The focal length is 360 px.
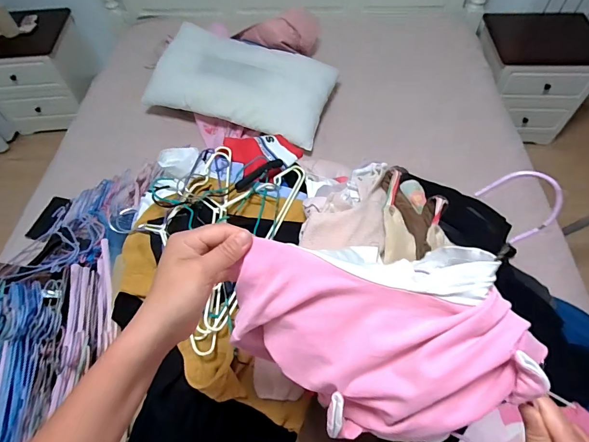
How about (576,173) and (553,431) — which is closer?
(553,431)

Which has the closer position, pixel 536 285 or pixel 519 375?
pixel 519 375

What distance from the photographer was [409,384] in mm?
300

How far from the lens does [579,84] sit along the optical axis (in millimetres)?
1597

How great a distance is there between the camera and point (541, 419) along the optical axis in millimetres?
304

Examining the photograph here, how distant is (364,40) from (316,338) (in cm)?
208.4

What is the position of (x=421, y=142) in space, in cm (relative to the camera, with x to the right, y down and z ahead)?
(47.7, -29.3, 135.8)

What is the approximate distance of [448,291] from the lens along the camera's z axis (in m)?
0.293

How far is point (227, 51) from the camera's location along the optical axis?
4.537 feet

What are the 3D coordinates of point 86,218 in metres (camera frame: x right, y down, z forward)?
(-0.596, -0.007, 1.040)

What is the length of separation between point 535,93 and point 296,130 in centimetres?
116.5

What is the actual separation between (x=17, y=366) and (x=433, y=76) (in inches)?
71.46

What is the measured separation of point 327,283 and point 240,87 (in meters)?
1.167

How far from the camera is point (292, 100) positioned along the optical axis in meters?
1.358

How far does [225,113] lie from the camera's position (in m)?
1.307

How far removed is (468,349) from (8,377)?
954 millimetres

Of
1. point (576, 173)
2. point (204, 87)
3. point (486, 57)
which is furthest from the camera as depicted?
point (576, 173)

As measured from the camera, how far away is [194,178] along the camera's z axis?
2.387 feet

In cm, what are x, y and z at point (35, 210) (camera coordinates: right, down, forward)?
(-90.1, -3.6, 126.5)

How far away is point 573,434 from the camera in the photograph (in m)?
0.290

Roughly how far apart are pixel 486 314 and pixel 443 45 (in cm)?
194.7

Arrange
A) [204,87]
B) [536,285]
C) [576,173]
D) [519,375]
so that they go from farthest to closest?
[576,173], [204,87], [536,285], [519,375]

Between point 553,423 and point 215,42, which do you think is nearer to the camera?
point 553,423
